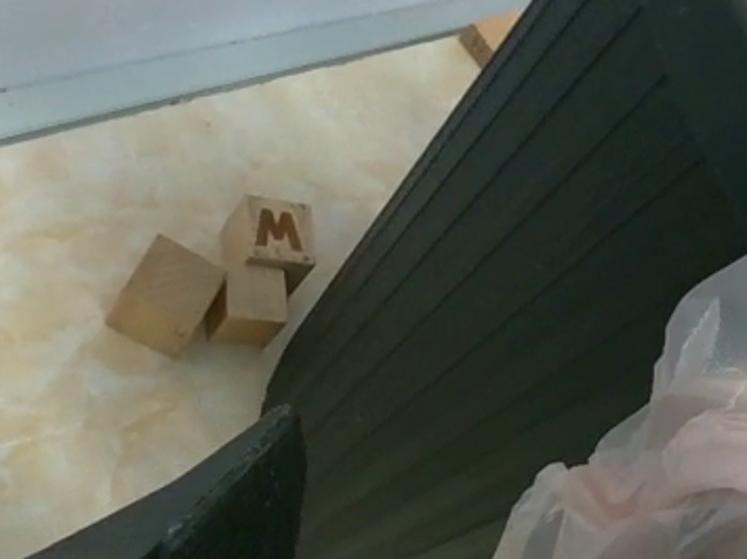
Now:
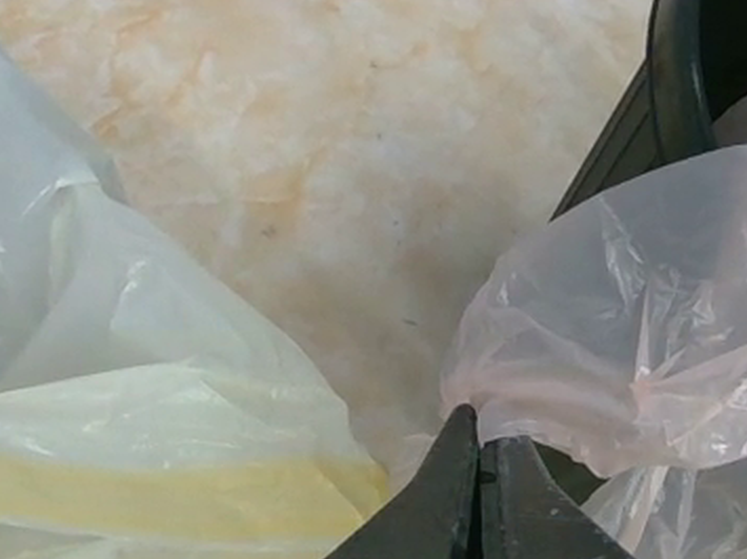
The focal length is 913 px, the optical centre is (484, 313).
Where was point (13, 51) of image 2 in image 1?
out of view
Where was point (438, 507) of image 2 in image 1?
on the gripper
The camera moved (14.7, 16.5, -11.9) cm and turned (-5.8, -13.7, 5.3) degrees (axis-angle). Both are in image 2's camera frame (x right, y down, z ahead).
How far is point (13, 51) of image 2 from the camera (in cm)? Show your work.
Match in image 1: out of view, so can't triangulate
Depth ≈ 45.6 cm
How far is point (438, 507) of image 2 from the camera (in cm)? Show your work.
Match in image 1: it moves with the camera, so can't triangulate
Depth ≈ 10.2 cm
